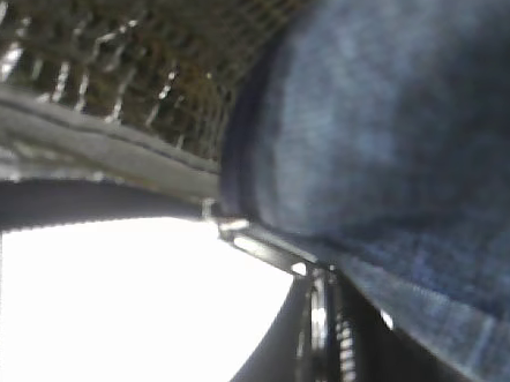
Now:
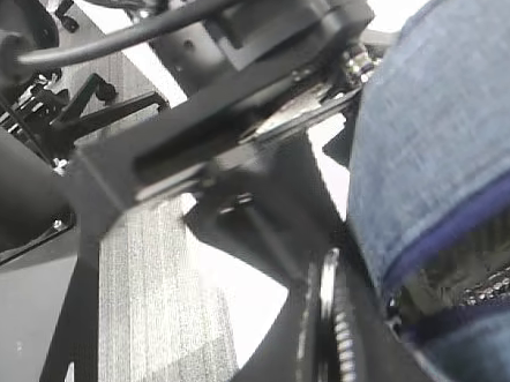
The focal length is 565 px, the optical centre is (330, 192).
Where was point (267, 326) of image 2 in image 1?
[37, 267]
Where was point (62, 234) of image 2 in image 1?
out of view
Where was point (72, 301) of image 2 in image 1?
out of view
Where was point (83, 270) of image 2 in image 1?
out of view
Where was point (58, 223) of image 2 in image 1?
out of view
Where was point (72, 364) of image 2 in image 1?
out of view
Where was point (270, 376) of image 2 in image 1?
on the gripper
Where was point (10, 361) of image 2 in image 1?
out of view
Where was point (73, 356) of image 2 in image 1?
out of view
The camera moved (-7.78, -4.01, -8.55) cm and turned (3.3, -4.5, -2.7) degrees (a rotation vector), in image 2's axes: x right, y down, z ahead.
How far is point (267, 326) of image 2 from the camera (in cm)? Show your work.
Same point in image 1: (37, 267)
Lens distortion: small
Without the rotation = (37, 267) rotated by (-3.3, 4.5, 2.7) degrees = (85, 284)
Shift in x = 85 - 267 = -182 px
Pixels from centre = 85 - 330 = -245 px
Depth = (focal length × move right - pixels from centre × move ahead) / shift = (565 × (-7.78) - (-245) × (-8.55)) / (-182) = (-4395.7 - 2094.75) / (-182) = -6490.45 / (-182) = 35.7 cm
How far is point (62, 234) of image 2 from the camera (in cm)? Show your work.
Same point in image 1: out of view, so can't triangulate
Estimated depth ≈ 45.7 cm
